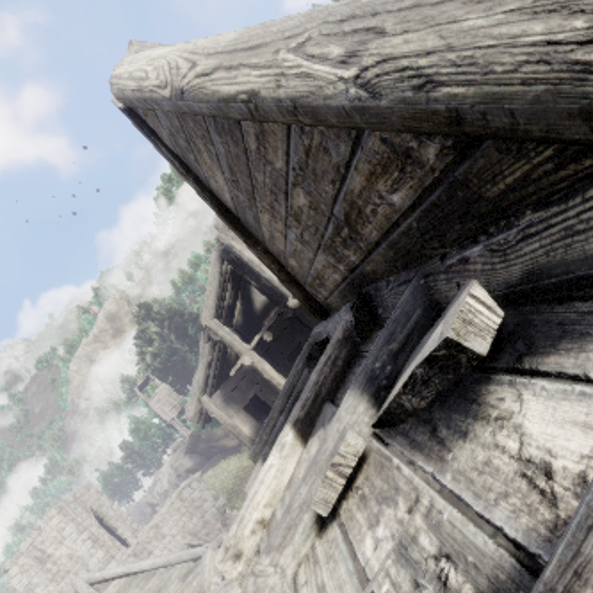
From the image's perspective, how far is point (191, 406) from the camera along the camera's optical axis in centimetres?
2006

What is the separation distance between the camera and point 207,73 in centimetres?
309

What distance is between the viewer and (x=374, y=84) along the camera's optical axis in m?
1.85

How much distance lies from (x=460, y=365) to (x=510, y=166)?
602 mm

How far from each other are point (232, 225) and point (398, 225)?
431 centimetres

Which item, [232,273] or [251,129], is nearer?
[251,129]

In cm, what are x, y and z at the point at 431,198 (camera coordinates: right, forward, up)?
(53, 236, 38)

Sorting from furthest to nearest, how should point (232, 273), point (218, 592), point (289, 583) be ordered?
point (232, 273), point (218, 592), point (289, 583)

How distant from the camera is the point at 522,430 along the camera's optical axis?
155 cm

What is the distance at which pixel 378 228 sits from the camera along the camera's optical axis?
323 cm

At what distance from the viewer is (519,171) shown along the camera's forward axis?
1.75m

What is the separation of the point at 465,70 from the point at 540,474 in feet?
3.29

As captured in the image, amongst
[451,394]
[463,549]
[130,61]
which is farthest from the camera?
[130,61]

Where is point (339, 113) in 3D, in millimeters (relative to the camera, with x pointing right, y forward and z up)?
(147, 2150, 660)

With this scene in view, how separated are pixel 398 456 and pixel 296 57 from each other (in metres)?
1.62

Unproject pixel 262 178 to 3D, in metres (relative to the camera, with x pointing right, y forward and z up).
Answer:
(-0.26, 4.16, 0.83)

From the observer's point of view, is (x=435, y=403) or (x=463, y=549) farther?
(x=435, y=403)

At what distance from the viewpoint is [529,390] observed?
64.5 inches

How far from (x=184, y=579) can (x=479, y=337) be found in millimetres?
22621

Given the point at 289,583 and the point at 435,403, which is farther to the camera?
the point at 289,583

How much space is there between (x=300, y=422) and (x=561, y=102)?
12.4ft

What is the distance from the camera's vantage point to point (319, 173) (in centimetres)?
311

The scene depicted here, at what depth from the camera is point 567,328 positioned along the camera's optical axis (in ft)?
5.41
